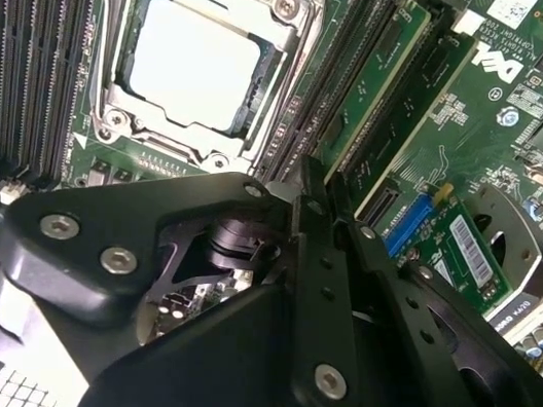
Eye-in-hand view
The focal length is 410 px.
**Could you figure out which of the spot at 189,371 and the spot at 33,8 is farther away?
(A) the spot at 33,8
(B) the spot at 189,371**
(A) the spot at 33,8

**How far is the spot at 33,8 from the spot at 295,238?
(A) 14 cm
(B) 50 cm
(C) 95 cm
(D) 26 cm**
(A) 14 cm

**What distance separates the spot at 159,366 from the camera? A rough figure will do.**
6 cm

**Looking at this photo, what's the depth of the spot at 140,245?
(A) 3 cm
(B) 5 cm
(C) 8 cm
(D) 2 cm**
(C) 8 cm

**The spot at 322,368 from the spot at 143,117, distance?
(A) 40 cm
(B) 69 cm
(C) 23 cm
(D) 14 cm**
(D) 14 cm

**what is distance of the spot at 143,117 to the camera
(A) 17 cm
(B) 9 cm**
(A) 17 cm

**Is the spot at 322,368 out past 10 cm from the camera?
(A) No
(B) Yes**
(A) No

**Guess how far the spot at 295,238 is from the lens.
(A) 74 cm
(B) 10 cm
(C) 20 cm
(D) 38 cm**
(B) 10 cm

